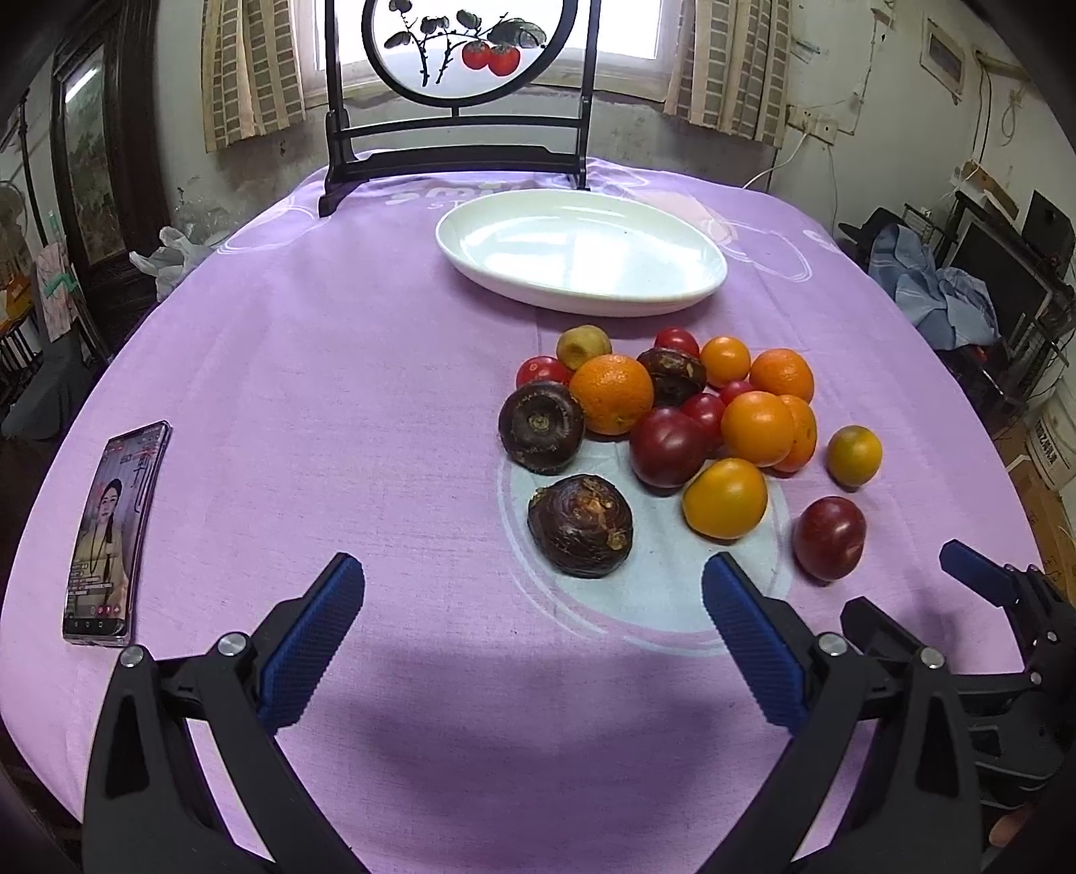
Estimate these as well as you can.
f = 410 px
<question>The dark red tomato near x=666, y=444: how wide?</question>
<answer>37 mm, roughly.</answer>
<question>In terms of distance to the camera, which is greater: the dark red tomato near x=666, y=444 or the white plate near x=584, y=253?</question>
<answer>It's the white plate.</answer>
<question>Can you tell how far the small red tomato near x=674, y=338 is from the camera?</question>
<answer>About 249 mm.</answer>
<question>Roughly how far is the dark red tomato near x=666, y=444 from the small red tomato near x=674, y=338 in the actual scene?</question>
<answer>It comes to 99 mm.</answer>
